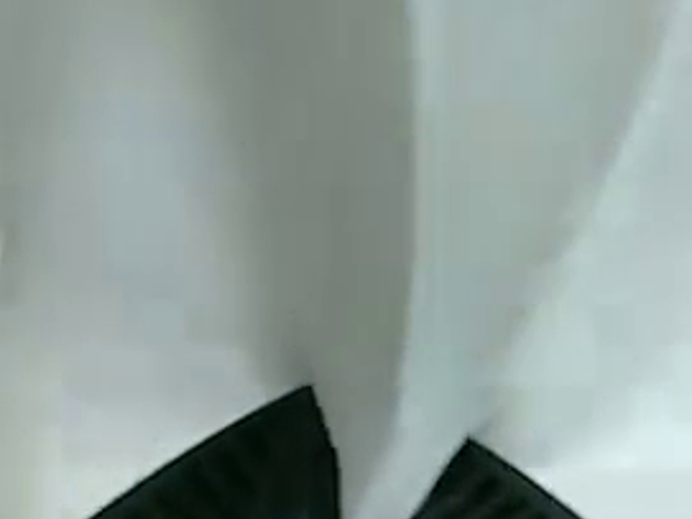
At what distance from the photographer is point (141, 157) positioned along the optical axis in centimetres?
13.4

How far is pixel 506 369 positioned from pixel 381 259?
20 millimetres

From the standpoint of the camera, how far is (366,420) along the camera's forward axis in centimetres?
13.1

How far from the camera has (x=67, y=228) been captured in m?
0.14

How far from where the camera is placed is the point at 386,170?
0.12 m

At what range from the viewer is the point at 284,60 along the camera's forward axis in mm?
122

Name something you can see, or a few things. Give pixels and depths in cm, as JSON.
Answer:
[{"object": "white shirt", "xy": [340, 111], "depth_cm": 12.3}]

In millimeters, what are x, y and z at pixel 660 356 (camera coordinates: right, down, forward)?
(36, 11, 132)

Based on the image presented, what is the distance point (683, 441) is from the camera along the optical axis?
137 mm

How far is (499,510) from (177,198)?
5.3 cm

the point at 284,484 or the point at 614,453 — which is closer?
the point at 284,484

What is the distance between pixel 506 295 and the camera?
12.8 cm

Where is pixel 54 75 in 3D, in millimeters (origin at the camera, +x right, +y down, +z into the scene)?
(-32, -20, 131)

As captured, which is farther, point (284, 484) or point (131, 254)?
point (131, 254)

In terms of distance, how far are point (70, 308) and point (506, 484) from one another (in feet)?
0.21

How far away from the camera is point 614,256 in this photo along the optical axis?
0.12 metres
